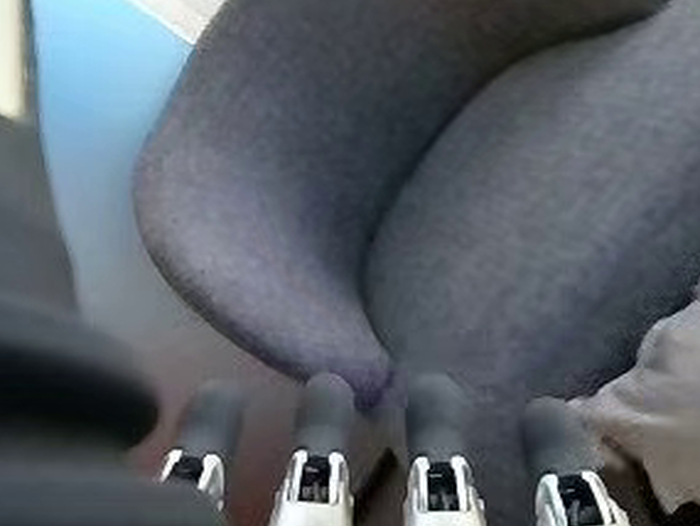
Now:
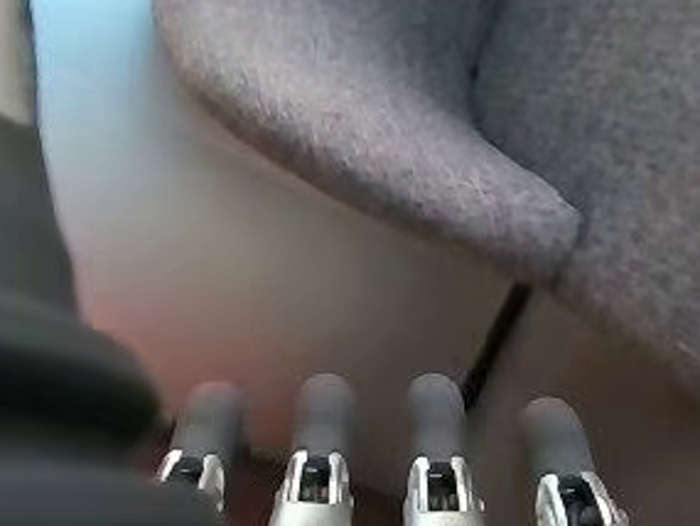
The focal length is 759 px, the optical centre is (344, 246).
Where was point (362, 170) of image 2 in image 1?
[243, 324]
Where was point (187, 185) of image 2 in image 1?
[149, 301]
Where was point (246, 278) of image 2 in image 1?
[188, 379]
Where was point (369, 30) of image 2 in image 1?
[290, 207]
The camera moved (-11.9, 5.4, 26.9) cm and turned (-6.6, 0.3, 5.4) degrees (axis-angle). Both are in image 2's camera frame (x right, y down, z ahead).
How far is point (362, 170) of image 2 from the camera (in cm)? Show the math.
Same point in image 1: (243, 324)
Lens distortion: small
With the camera's turn undone = (243, 324) rotated by (6.6, -0.3, -5.4) degrees = (243, 246)
Parallax in x = 243 − 362 = -119 px
Pixels from centre = 243 − 344 = -101 px
Depth = (focal length × move right − pixels from centre × move ahead) / parallax = (759 × (-11.9) − (-101) × 26.9) / (-119) = (-9032.1 − (-2716.9)) / (-119) = -6315.2 / (-119) = 53.1 cm
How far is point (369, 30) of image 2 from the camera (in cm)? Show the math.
Same point in image 1: (290, 207)
Lens distortion: small
With the camera's turn undone = (290, 207) rotated by (6.6, -0.3, -5.4) degrees = (278, 124)
Parallax in y = 124 − 30 = 94 px
Pixels from centre = 124 − 246 = -122 px
Depth = (focal length × move down − pixels from centre × move ahead) / parallax = (759 × 5.4 − (-122) × 26.9) / 94 = (4098.6 − (-3281.8)) / 94 = 7380.4 / 94 = 78.5 cm
